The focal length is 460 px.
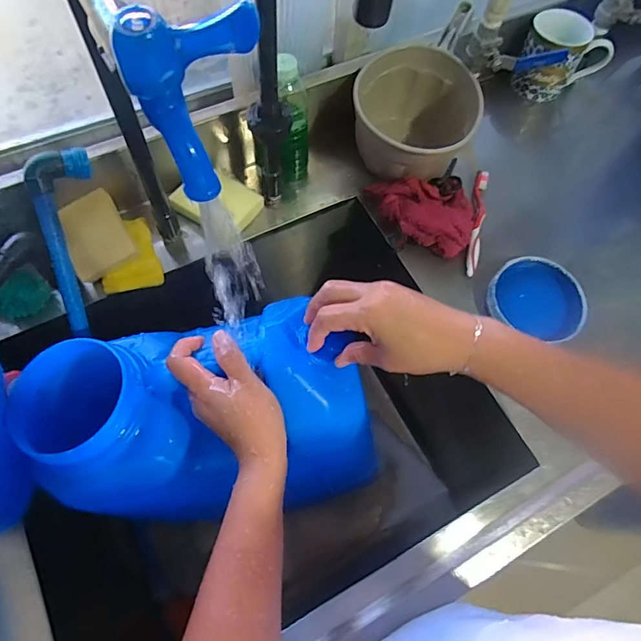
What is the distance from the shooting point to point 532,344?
36.7cm

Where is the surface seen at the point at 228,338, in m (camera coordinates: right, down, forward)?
(-0.080, 0.016, 0.404)

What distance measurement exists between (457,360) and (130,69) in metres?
0.28

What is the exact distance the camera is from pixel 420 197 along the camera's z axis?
641 mm

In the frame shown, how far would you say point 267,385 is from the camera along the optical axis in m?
0.41

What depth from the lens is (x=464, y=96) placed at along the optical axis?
655mm

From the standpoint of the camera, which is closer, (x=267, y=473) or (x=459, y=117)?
(x=267, y=473)

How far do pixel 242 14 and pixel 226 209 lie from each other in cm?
45.3

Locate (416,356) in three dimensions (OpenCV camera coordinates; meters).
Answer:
(0.074, 0.028, 0.358)

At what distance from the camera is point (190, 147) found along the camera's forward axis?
0.784ft

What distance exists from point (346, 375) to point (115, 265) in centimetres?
33.9

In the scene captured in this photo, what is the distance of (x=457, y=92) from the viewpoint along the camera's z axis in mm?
656

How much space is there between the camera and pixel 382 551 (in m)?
0.84

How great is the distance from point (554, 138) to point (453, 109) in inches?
12.76

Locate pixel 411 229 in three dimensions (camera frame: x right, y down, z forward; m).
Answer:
(0.120, -0.120, 0.613)

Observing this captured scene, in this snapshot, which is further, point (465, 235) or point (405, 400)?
point (405, 400)

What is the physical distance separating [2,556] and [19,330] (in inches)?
9.94

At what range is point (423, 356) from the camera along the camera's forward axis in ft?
1.17

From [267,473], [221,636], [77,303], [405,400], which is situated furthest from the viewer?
[405,400]

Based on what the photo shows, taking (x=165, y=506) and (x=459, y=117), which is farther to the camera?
(x=459, y=117)

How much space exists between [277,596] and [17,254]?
44.0 cm

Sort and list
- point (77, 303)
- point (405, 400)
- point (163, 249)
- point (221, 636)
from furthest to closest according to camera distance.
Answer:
point (405, 400) → point (163, 249) → point (77, 303) → point (221, 636)

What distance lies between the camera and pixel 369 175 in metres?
0.69
